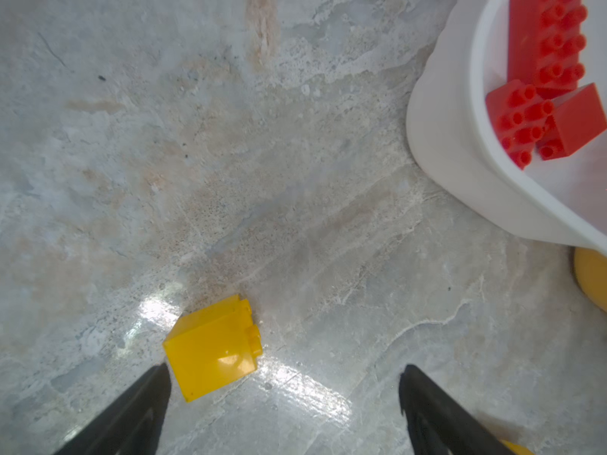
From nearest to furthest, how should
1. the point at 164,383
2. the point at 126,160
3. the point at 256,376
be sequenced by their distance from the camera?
the point at 164,383, the point at 126,160, the point at 256,376

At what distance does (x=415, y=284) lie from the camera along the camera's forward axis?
0.604 feet

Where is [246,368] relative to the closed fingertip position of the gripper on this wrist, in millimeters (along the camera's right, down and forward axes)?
(-21, 15, 35)

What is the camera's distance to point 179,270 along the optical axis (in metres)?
0.147

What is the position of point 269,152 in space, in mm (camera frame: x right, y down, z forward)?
(-21, -43, 157)

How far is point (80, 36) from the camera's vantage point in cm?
13.2

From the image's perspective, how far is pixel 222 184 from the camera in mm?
151

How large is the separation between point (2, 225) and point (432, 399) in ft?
0.696

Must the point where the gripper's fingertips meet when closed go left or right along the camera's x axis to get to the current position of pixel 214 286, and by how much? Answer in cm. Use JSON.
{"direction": "left", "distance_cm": 4.7}

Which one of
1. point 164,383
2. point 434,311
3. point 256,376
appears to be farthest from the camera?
point 434,311

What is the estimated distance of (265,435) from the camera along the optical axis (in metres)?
0.163

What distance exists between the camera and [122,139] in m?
0.138

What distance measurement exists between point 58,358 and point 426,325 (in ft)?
0.766

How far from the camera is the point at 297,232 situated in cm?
16.3

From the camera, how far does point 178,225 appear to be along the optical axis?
146 millimetres

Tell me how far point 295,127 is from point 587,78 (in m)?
0.220

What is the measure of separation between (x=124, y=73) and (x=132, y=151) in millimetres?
40

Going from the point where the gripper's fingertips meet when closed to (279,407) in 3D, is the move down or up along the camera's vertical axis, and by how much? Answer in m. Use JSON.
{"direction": "down", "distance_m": 0.058}

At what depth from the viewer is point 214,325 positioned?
4.86 inches

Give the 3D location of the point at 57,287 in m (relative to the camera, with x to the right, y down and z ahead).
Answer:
(-0.139, 0.032, 0.132)

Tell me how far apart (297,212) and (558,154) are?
0.605 ft

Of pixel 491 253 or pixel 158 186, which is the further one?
pixel 491 253

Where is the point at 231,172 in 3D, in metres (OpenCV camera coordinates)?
(-0.044, -0.031, 0.153)

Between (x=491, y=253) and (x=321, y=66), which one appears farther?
(x=491, y=253)

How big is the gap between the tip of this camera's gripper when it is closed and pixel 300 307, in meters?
0.073

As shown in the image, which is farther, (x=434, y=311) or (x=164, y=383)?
(x=434, y=311)

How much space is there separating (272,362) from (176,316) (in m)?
0.067
